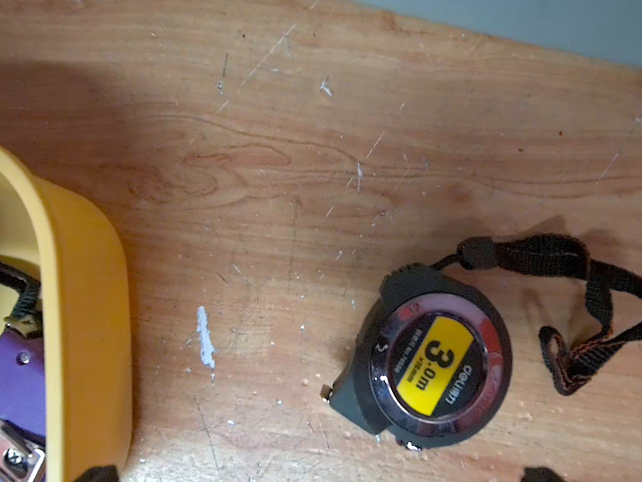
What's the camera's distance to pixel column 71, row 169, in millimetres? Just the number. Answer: 212
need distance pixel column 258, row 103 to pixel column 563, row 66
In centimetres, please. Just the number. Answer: 14.3
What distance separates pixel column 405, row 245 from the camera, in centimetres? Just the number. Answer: 18.9
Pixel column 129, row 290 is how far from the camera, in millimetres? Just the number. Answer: 203
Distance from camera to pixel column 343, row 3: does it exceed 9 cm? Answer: yes
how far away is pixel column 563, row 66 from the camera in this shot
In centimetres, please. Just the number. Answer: 18.8
